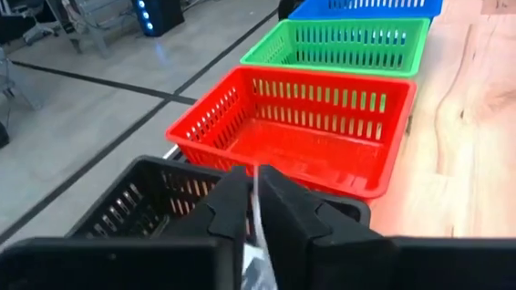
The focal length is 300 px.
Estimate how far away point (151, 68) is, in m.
2.730
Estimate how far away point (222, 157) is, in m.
0.195
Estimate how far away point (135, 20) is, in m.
3.995
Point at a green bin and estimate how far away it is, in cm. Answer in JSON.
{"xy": [368, 46], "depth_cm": 31.5}
